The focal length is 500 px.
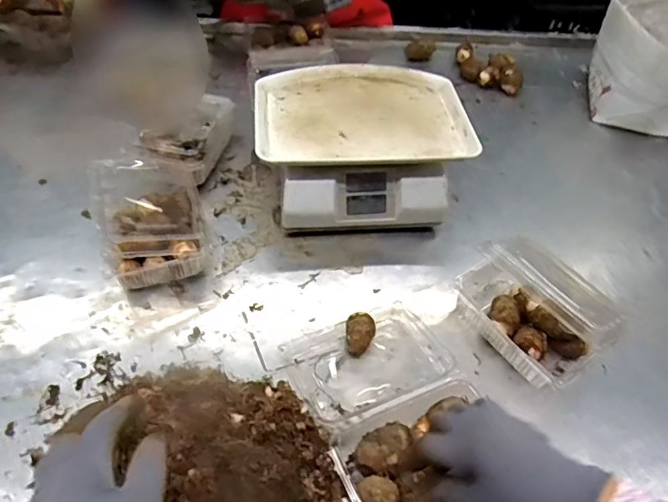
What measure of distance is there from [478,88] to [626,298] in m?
0.52

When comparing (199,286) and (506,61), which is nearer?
(199,286)

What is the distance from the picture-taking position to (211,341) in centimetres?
59.9

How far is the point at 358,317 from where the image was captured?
1.916 feet

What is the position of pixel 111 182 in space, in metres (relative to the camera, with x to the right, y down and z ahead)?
(-0.275, -0.084, 0.621)

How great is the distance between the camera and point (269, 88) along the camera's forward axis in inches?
29.27

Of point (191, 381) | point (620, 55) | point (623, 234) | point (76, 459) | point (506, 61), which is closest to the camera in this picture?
point (76, 459)

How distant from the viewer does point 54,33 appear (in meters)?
0.90

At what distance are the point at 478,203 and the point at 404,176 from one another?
17.6 cm

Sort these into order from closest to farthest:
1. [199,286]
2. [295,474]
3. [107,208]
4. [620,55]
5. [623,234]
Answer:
[295,474], [107,208], [199,286], [623,234], [620,55]

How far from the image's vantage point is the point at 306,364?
58.6cm

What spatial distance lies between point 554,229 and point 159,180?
61.0 centimetres

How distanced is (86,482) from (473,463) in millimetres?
264

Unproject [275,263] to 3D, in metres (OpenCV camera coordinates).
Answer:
(-0.080, 0.017, 0.681)

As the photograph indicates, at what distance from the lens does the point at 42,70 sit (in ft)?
3.04

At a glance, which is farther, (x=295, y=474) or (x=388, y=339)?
(x=388, y=339)

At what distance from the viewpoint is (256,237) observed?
70.7 cm

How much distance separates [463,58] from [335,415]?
813 mm

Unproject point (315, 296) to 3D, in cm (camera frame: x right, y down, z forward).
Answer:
(-2.4, 5.9, 64.8)

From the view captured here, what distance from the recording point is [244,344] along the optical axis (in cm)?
59.6

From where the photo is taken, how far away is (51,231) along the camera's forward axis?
2.245 feet

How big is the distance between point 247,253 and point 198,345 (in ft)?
0.49

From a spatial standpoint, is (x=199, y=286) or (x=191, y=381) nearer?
(x=191, y=381)
